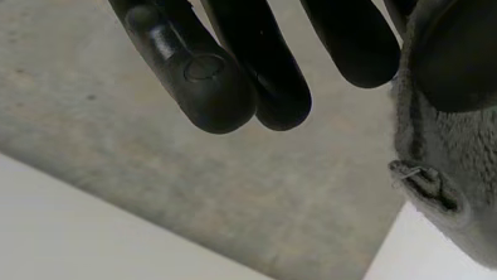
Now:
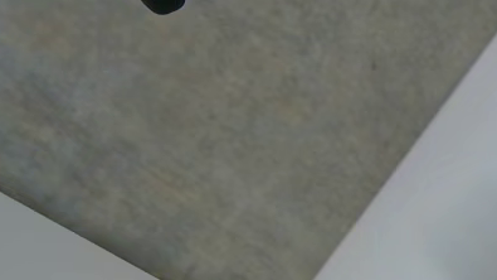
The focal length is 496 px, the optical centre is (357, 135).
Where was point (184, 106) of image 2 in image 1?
[256, 128]
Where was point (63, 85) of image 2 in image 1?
[164, 123]
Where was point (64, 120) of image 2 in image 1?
[167, 150]
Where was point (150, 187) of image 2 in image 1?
[236, 196]
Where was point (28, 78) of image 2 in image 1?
[138, 121]
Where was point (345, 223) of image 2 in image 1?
[394, 208]
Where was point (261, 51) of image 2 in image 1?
[311, 77]
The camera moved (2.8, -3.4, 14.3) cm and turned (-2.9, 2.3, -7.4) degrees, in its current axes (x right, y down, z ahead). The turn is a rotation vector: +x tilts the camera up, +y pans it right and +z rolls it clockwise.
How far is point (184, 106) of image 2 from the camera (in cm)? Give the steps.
Match in image 1: (256, 128)
Lens distortion: small
Without the rotation = (256, 128) rotated by (2.9, -2.3, 7.4) degrees = (238, 88)
Parallax in x = 238 - 184 = 54 px
Pixels from centre = 238 - 357 = -119 px
Depth = (focal length * move right - pixels from centre * move ahead) / parallax = (496 * 2.8 - (-119) * 14.3) / 54 = (1388.8 - (-1701.7)) / 54 = 3090.5 / 54 = 57.2 cm
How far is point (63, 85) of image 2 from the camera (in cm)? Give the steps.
Match in image 1: (164, 123)
Lens distortion: small
Without the rotation = (164, 123) rotated by (2.9, -2.3, 7.4) degrees = (145, 71)
Parallax in x = 145 - 63 = 82 px
Pixels from centre = 145 - 357 = -212 px
Depth = (focal length * move right - pixels from centre * move ahead) / parallax = (496 * 2.8 - (-212) * 14.3) / 82 = (1388.8 - (-3031.6)) / 82 = 4420.4 / 82 = 53.9 cm
